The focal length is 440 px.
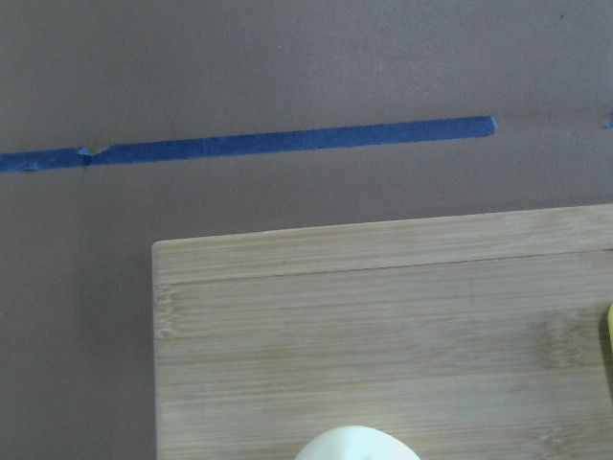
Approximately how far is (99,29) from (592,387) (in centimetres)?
28.2

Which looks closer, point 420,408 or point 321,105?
point 420,408

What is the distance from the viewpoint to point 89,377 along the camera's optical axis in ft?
0.677

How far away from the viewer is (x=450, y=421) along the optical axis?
0.180 m

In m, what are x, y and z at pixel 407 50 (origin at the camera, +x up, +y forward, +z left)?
(0.088, 0.218, -0.049)

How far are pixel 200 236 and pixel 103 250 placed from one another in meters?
0.048

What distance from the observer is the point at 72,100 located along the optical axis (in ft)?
0.732

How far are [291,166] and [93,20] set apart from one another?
12.9 centimetres

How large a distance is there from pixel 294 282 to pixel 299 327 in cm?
1.9

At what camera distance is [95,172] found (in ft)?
0.716

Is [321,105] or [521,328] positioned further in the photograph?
[321,105]

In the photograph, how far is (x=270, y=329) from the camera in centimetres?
18.8

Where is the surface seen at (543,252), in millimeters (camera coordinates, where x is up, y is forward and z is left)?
(-10, 186, -99)

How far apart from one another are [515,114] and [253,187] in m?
0.130

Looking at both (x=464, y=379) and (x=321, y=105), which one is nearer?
(x=464, y=379)

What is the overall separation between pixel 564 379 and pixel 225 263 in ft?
0.486

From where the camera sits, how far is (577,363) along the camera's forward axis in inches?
7.07

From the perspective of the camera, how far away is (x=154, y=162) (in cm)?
21.7

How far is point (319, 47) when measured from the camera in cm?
22.0

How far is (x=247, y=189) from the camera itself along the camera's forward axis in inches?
8.40

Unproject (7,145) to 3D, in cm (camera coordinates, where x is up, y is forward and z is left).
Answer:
(4.2, 22.2, 15.1)
